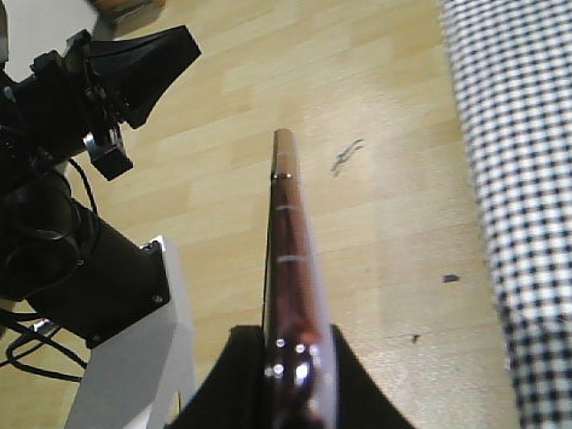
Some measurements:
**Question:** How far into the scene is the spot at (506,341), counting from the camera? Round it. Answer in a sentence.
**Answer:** Measured from the camera, the spot at (506,341) is 0.7 metres away.

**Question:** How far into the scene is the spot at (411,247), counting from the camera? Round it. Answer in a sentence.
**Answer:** Measured from the camera, the spot at (411,247) is 1.4 metres away.

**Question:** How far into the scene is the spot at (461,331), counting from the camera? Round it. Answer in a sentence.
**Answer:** Measured from the camera, the spot at (461,331) is 1.2 metres away.

